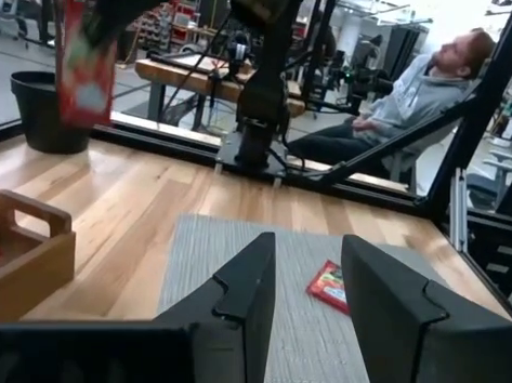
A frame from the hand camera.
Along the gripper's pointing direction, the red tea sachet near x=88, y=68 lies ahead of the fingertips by 154 mm.
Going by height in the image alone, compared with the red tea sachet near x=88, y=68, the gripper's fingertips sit lower.
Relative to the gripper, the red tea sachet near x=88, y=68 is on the left.
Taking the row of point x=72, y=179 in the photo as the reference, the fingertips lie below it.
